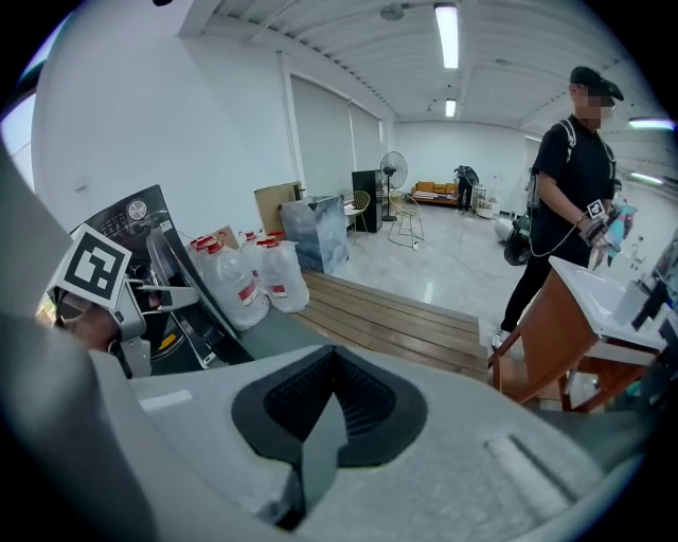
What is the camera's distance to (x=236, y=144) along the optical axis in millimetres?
1041

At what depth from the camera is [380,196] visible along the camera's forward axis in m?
2.60

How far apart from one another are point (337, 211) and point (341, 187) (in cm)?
140.1

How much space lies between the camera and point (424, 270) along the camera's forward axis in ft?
5.33

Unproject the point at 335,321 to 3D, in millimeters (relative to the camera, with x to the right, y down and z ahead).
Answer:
(-10, 334, 975)

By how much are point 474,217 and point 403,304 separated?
12.970 feet

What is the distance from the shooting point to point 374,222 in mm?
2624

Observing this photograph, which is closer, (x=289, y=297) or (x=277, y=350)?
(x=277, y=350)

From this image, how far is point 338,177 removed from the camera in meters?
2.54

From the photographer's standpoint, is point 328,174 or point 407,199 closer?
point 328,174

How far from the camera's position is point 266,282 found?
37.03 inches

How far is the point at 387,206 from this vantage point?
3.38m

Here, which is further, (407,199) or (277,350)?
(407,199)

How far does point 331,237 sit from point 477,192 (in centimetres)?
464.4

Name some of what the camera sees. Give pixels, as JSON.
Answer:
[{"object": "standing person", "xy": [568, 180]}]

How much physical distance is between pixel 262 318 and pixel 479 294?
179.2cm

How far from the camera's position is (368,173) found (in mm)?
2257

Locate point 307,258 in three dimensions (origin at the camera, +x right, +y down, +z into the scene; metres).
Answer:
(-0.309, -0.101, 1.665)
